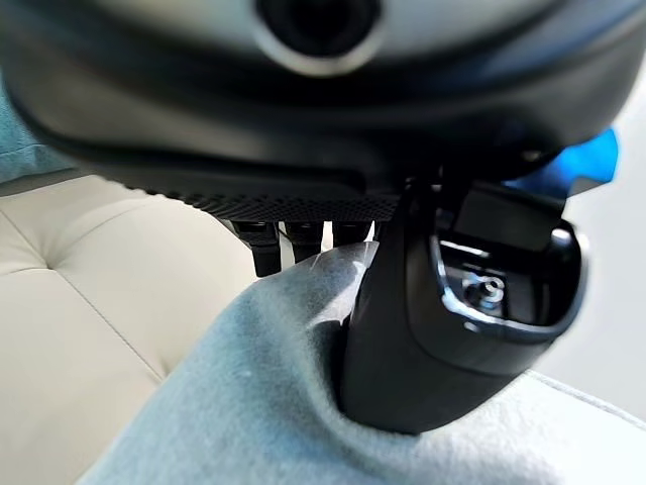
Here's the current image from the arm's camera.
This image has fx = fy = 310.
**Question:** Need depth of the spot at [571, 119] from the camera. [inches] Round it. Return JSON.
**Answer:** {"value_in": 2}

**Question:** Let me check the distance from the spot at [365, 412] to the spot at [581, 54]. [inches] Round it. Return JSON.
**Answer:** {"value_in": 3}

**Question:** So how far is the spot at [65, 129] from the spot at [542, 173], in inches? Round it. Return JSON.
**Answer:** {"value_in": 4}

**Question:** the depth at the spot at [581, 54], in inches? Round it. Return JSON.
**Answer:** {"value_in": 2}

**Question:** How much distance separates the camera from the spot at [365, 412], in inches? Round it. Return JSON.
**Answer:** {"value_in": 3}

